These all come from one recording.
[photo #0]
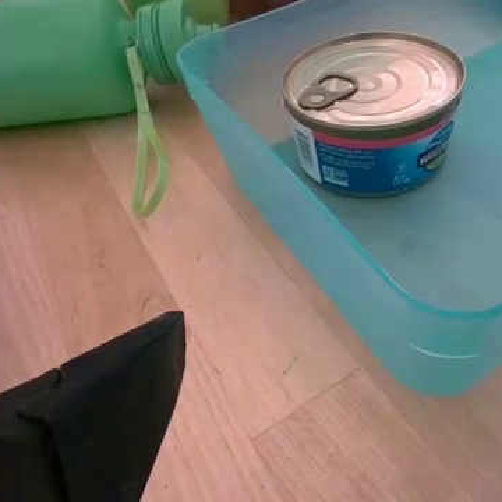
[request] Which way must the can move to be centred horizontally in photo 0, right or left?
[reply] left
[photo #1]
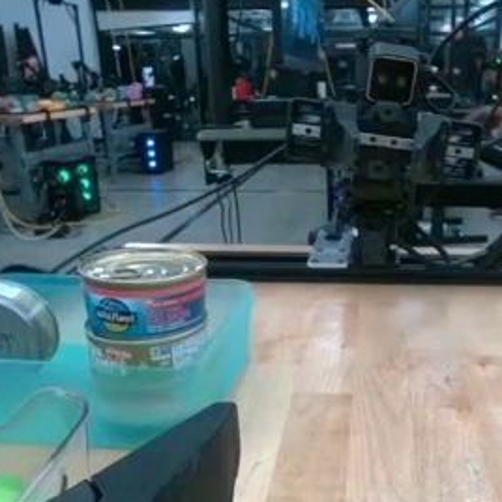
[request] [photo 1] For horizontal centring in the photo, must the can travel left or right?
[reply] right
